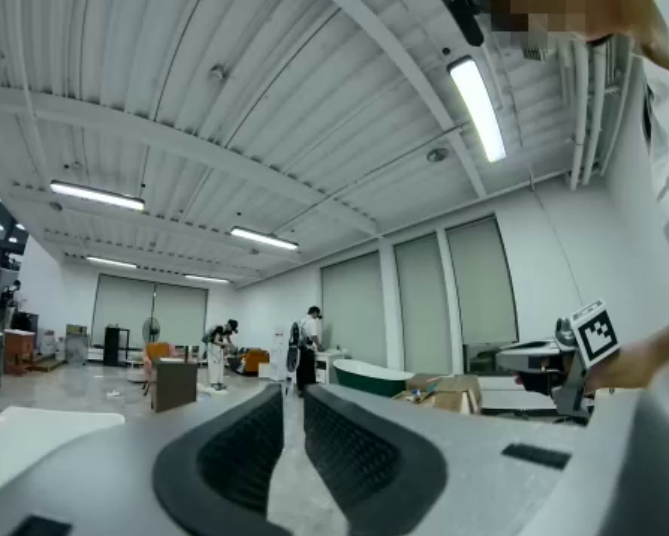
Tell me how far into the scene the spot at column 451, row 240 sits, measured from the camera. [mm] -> 3484 millimeters
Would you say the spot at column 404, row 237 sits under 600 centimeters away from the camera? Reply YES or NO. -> YES
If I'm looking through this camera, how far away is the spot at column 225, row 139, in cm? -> 187.8 centimeters
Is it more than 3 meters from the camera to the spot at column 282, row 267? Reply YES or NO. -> YES
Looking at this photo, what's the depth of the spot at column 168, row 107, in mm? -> 1367 millimeters
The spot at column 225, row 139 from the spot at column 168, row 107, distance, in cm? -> 62.1 centimeters
